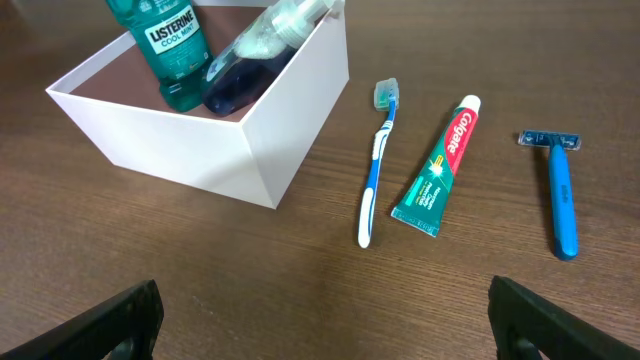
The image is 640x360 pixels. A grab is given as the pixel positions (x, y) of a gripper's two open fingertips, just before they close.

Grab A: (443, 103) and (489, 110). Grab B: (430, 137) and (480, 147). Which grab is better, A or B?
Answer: B

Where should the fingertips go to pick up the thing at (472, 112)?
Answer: [[420, 152], [474, 170]]

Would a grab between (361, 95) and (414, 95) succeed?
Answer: No

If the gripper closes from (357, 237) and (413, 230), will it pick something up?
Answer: No

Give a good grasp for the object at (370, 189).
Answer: [[361, 153], [397, 154]]

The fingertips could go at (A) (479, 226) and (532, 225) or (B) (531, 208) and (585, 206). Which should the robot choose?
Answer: B

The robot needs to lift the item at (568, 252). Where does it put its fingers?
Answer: [[528, 187], [581, 189]]

